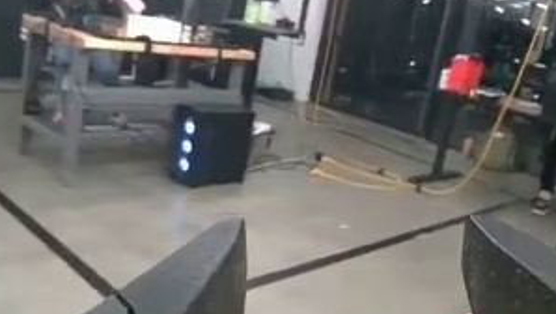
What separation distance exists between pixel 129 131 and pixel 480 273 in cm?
428.7

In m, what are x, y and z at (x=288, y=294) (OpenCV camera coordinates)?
(0.050, 0.613, 2.733)

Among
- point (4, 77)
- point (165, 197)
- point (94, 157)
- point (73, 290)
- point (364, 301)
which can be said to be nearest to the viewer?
point (73, 290)

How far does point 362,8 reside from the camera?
18.955ft

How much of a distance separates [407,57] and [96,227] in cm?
344.0

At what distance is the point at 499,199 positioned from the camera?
4.73m

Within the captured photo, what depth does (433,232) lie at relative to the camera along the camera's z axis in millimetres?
3768

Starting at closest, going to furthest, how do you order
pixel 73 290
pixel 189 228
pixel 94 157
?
1. pixel 73 290
2. pixel 189 228
3. pixel 94 157

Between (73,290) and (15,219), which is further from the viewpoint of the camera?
(15,219)

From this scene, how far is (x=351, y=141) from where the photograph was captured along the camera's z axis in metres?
5.68

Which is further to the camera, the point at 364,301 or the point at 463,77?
the point at 463,77

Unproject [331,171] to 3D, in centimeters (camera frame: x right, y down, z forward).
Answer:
(42.2, 10.8, 473.7)

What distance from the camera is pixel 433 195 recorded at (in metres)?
4.56

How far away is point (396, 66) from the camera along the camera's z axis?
5.59 metres

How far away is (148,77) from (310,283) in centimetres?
181.8

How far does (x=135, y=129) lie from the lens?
4.26 meters

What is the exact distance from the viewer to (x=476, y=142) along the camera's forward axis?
16.565 ft

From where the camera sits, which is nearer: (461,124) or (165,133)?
(165,133)

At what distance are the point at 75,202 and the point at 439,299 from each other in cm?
197.3

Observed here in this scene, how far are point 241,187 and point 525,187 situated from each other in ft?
7.82

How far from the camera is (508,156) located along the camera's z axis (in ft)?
15.98

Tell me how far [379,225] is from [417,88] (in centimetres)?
211.5

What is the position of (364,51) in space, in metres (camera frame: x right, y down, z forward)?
(0.845, -1.021, 5.797)
